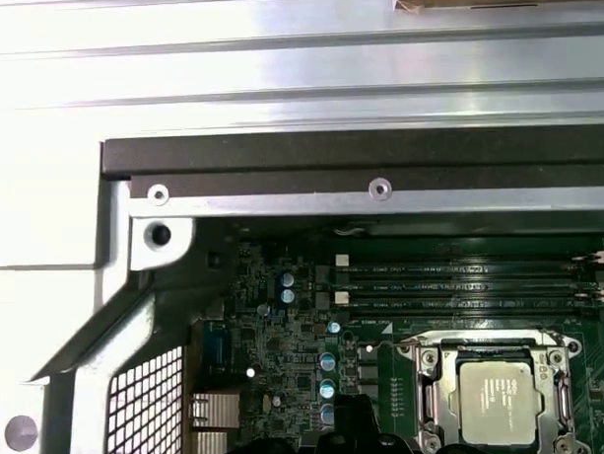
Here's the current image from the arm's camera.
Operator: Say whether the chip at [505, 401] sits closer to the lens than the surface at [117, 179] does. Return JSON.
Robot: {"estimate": false}
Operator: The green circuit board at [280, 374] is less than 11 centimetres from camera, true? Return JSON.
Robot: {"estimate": false}
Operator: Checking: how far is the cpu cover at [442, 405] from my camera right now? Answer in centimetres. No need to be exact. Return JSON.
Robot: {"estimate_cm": 21}
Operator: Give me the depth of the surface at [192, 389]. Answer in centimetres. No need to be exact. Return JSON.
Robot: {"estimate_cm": 20}
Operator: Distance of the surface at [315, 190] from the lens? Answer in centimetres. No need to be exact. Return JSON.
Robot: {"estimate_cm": 9}
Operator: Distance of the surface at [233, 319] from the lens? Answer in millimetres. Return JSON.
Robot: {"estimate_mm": 232}
